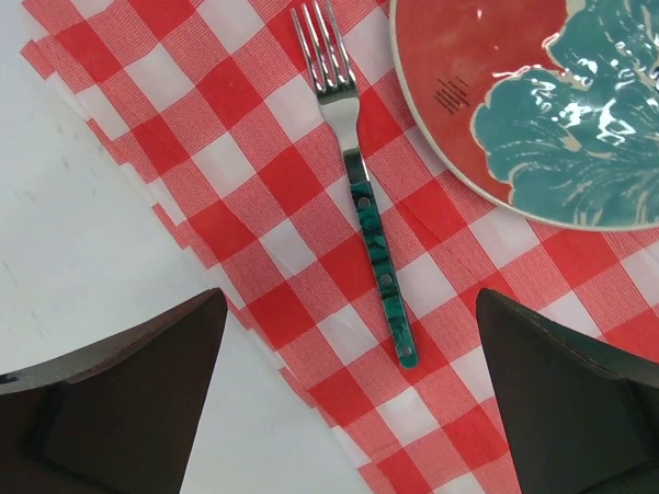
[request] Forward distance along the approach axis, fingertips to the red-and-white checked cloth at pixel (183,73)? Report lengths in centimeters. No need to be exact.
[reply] Around 16 centimeters
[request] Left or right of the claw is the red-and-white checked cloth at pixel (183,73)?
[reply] Left
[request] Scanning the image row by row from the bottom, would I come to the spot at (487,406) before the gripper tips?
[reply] Yes
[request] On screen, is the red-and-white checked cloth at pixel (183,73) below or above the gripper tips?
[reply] Above
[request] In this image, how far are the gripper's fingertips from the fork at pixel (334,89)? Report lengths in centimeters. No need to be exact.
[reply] Around 14 centimeters
